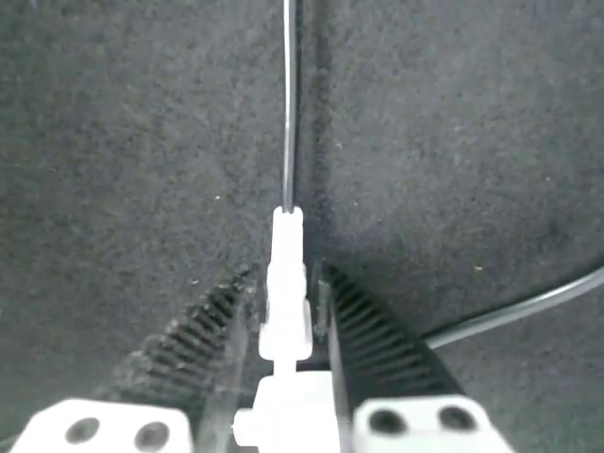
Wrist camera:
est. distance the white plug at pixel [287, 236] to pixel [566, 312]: 3.5 inches
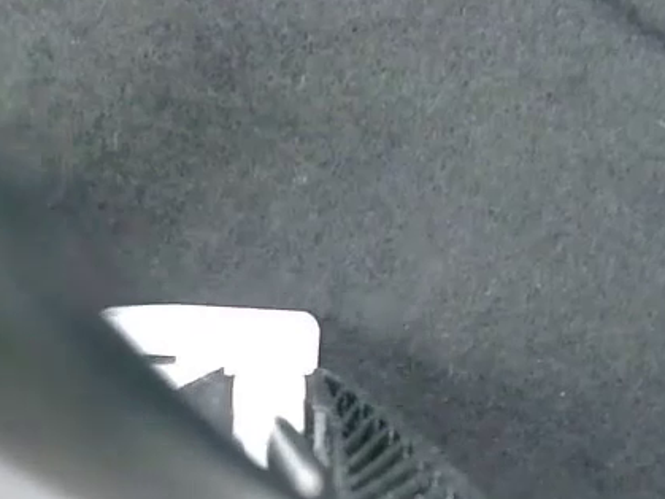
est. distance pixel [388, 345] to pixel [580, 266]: 1.8 inches
